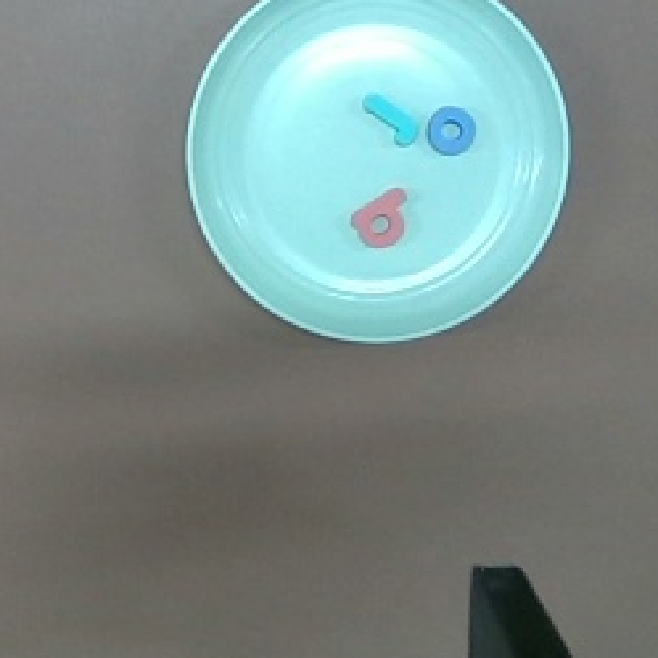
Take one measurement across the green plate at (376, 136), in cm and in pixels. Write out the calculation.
Actual size ≈ 19.6 cm
Opposite edges: (188, 150), (569, 150)
Apparent size = 569 - 188 = 381 px
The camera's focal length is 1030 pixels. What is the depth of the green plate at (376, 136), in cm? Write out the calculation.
Depth = focal length * actual size / apparent size = 1030 * 19.6 / 381 = 53.0 cm
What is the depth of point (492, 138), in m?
0.540
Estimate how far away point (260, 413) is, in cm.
56.9
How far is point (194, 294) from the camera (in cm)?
56.4
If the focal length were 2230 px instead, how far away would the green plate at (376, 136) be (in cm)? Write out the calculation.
Depth = focal length * actual size / apparent size = 2230 * 19.6 / 381 = 114.7 cm
